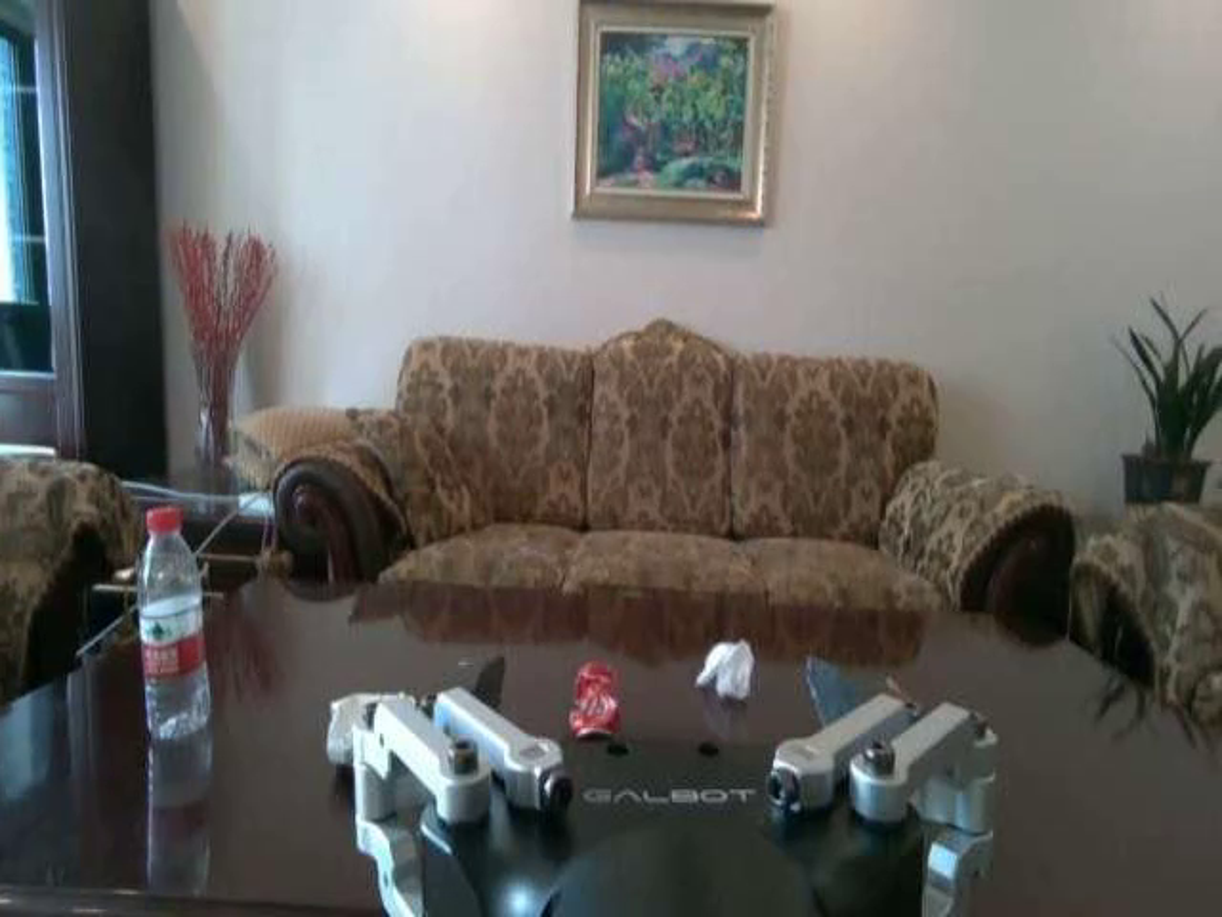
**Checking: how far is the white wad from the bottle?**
roughly 72.3 cm

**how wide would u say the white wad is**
roughly 7.0 cm

